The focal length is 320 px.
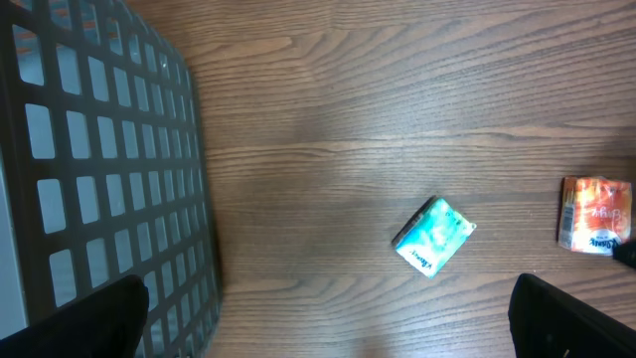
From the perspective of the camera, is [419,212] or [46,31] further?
[419,212]

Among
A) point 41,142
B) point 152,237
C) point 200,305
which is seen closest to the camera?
point 41,142

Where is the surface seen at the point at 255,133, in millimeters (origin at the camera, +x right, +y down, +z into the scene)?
(-74, -54, 377)

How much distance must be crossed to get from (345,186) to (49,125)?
273 mm

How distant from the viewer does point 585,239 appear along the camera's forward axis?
32.0cm

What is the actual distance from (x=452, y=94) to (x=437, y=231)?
5.83 inches

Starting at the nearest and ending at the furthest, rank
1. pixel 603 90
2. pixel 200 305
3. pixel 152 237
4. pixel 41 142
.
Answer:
pixel 41 142 → pixel 152 237 → pixel 200 305 → pixel 603 90

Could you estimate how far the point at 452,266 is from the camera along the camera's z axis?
0.364m

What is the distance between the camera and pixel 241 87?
14.77 inches

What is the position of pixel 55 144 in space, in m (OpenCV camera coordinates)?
(-0.124, -0.017, 0.150)

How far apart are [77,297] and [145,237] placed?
7.0 centimetres

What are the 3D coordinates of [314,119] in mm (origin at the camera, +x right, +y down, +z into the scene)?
(-5, -69, 369)

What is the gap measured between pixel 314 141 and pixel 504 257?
24.9cm

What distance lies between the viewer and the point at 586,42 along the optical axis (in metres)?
0.332

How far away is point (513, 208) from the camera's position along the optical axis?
1.156ft

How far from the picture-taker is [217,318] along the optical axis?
34.6 cm

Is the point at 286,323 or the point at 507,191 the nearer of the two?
the point at 507,191

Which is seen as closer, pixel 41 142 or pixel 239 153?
pixel 41 142

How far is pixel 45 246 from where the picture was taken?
13.8cm

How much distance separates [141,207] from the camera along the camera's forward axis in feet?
0.717

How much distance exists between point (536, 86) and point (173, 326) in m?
0.413

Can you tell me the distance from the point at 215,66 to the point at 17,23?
0.820ft

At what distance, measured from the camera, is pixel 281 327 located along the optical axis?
1.289ft
